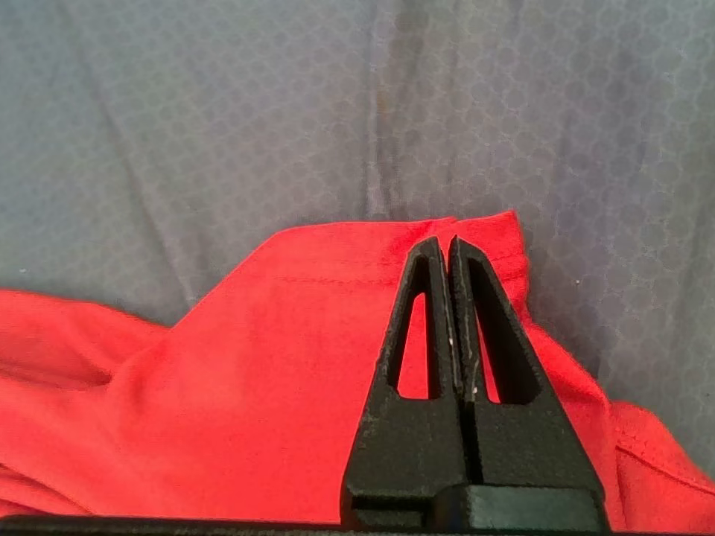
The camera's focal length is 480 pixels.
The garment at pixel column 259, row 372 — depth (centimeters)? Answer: 17.1 centimeters
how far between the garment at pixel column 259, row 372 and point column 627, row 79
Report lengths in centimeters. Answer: 15.4 centimeters
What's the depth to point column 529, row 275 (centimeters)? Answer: 15.6 centimeters
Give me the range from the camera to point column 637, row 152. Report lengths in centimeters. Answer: 14.0 centimeters
